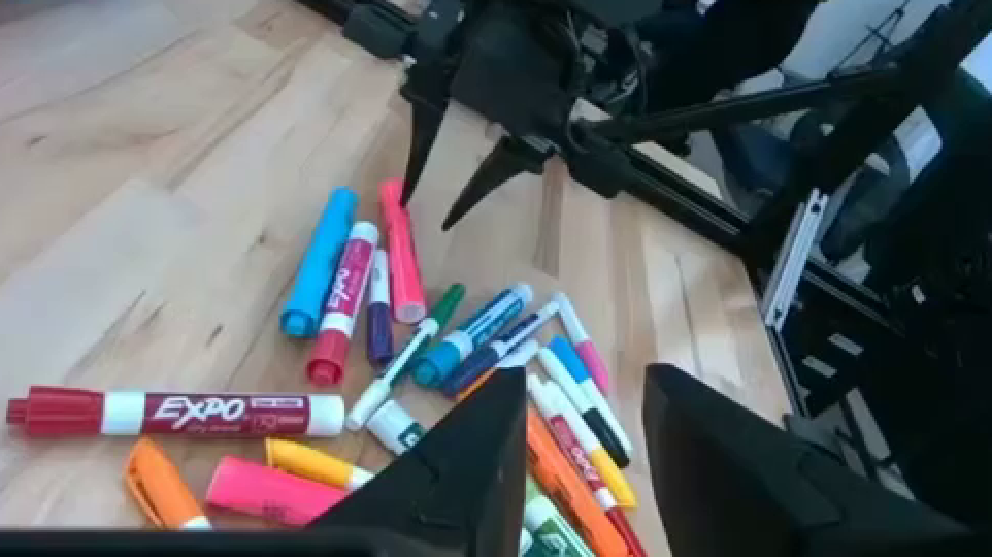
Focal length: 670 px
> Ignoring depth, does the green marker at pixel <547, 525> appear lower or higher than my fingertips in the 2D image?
In the 2D image, the green marker at pixel <547, 525> appears lower than the fingertips.
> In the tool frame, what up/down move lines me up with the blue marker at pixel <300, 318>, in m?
The TCP, moving up or down in the end effector's frame to center on the blue marker at pixel <300, 318>, needs to go 0.072 metres down.
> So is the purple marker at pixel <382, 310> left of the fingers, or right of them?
The answer is left.
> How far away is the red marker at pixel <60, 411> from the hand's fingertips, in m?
Distance is 0.223 metres.
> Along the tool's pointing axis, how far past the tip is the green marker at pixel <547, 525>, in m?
The green marker at pixel <547, 525> is 0.164 metres ahead.
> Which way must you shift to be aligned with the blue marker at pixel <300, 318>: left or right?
Going by the photo, left.
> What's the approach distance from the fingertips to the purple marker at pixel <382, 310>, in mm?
The purple marker at pixel <382, 310> is 238 millimetres ahead.
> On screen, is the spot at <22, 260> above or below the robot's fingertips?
The spot at <22, 260> appears above the robot's fingertips in the photo.
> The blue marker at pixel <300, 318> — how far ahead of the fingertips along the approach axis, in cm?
20.1 centimetres ahead.
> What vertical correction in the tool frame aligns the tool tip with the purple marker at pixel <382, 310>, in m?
For the arm to point straight at the purple marker at pixel <382, 310>, its up/down shift in the tool frame is 0.082 metres down.
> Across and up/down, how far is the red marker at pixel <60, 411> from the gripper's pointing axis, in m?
The sideways and vertical offset from the gripper's axis to the red marker at pixel <60, 411> is 0.180 metres left and 0.070 metres down.
